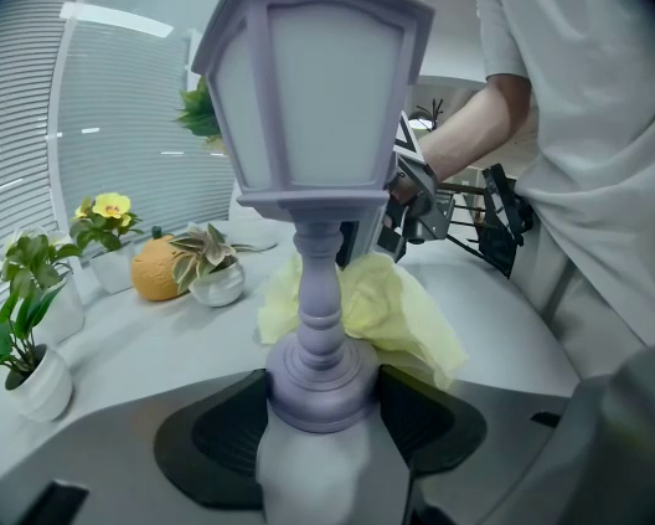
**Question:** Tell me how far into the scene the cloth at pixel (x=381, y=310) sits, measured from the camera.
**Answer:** 10.0 centimetres

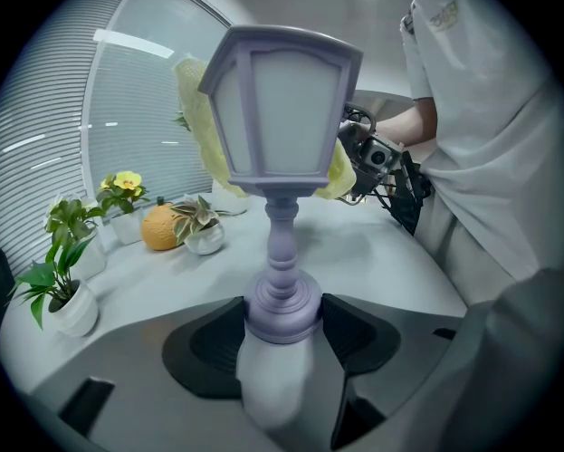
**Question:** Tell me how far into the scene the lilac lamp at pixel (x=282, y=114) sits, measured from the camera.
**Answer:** 3.8 centimetres

